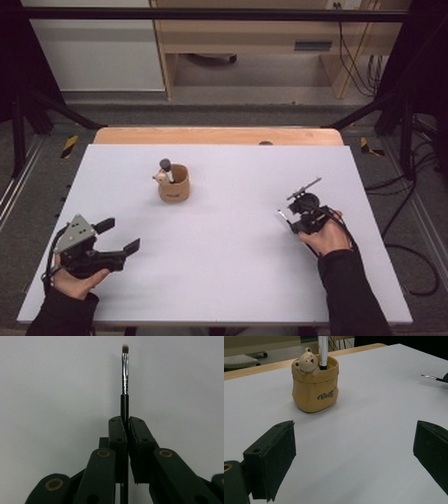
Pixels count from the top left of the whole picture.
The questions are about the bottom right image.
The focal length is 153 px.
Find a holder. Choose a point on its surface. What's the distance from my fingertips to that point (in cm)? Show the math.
Where the fingertips would meet: at (352, 429), depth ≈ 11.4 cm
Holder: at (315, 388), depth ≈ 24.4 cm
Forward = object depth − fingertip depth = 24.4 − 11.4 = 13.0 cm
Right of the fingertips ≈ -4.8 cm
Down from the fingertips ≈ -5.7 cm
Straight-line distance = √(forward² + right² + down²) = √(13.0² + (-4.8)² + (-5.7)²) = 15.0 cm
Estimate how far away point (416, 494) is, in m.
0.178
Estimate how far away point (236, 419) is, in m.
0.254
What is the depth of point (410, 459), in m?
0.214
